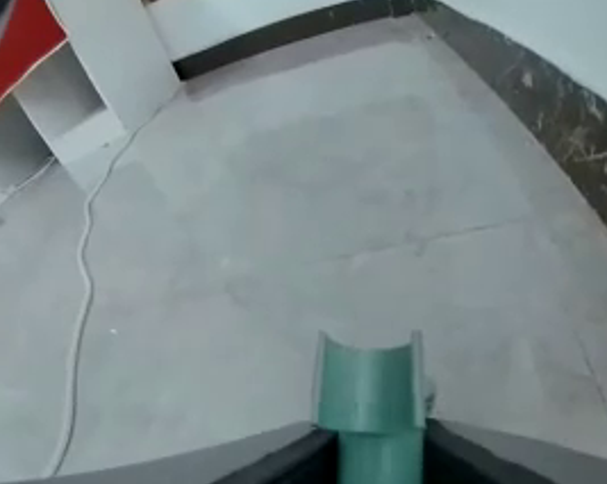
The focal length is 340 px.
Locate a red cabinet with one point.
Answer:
(39, 19)

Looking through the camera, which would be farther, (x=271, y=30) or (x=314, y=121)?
(x=271, y=30)

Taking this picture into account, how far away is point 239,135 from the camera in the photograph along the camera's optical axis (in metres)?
0.640

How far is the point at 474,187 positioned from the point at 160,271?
36.0 cm

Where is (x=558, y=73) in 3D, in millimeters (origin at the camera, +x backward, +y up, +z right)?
(-244, 162, 229)

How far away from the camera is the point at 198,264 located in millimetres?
382

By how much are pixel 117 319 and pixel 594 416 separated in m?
0.433

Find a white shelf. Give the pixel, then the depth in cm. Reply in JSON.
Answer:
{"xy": [107, 51], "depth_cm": 99.0}

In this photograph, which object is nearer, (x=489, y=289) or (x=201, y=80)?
(x=489, y=289)

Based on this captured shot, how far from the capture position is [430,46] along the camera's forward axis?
0.708 metres

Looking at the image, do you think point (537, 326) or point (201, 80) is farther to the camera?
point (201, 80)

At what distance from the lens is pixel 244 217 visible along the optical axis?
16.56 inches

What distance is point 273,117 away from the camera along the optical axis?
2.132ft

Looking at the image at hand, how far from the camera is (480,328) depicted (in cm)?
21.1

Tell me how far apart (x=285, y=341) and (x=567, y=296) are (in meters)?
0.217

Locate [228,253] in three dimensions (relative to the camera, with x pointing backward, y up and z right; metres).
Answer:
(-0.379, -0.012, -0.081)

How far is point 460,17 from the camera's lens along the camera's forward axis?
0.531m

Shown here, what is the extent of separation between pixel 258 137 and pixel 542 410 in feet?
1.860

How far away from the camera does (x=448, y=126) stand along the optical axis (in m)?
0.418
